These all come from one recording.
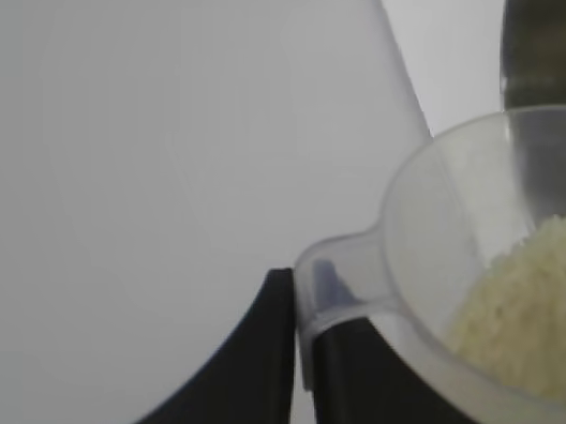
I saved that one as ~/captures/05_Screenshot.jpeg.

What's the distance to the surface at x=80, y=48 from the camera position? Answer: ~55.2 centimetres
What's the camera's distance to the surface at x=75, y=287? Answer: ~50.4 centimetres
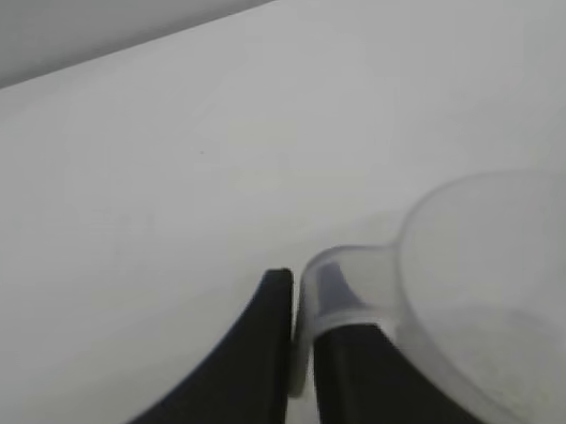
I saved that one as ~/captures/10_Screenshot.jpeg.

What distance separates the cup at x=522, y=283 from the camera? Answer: ~20.2 centimetres
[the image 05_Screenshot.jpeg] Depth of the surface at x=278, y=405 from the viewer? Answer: ~7.4 centimetres
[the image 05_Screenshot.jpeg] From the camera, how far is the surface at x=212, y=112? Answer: ~55.9 centimetres
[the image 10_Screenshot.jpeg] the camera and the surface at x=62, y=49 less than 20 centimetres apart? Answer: no
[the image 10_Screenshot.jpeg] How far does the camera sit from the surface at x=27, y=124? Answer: ~32.2 centimetres
